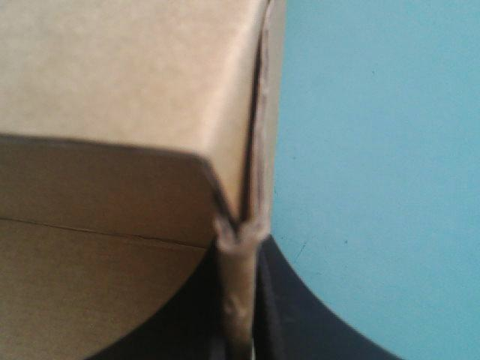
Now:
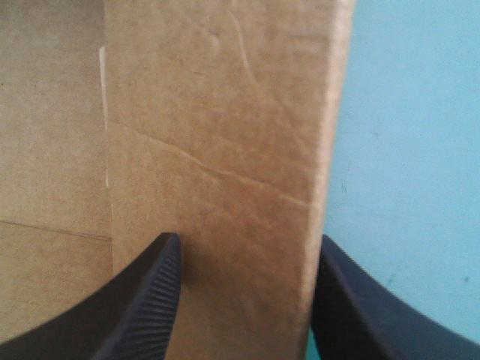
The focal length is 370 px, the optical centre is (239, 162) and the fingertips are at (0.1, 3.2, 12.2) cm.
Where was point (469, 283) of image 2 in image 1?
[347, 244]
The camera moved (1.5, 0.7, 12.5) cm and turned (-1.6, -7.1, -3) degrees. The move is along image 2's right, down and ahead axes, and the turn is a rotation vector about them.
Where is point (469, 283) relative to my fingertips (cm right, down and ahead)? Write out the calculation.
In image 1: (347, 244)
Lens distortion: small
Without the rotation = (347, 244) rotated by (1.6, 7.1, 3) degrees = (394, 244)
Parallax in x = 394 - 469 = -75 px
Pixels from centre = 394 - 239 = 155 px
Depth = (focal length × move right - pixels from centre × move ahead) / parallax = (370 × 1.5 - 155 × 12.5) / (-75) = (555 - 1937.5) / (-75) = -1382.5 / (-75) = 18.4 cm
Right of the camera = (x - centre x) × depth / focal length = (469 - 239) × 18.4 / 370 = 11.4 cm
Down from the camera = (y - centre y) × depth / focal length = (283 - 162) × 18.4 / 370 = 6.0 cm
Offset = (right, down, depth) - fingertips = (11.4, 6.0, 18.4) - (0.1, 3.2, 12.2) = (11.3, 2.8, 6.2) cm
Between the fingers? no
